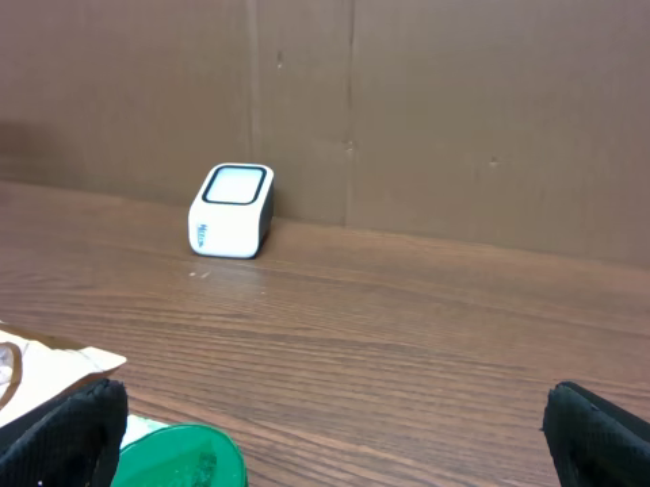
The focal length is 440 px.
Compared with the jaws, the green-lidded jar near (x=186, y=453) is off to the left.
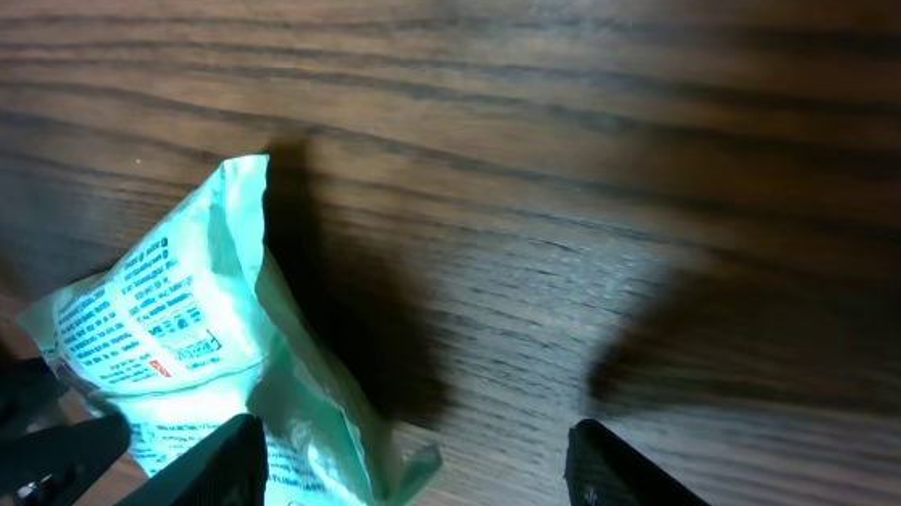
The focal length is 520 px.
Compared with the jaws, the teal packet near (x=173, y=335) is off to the left.
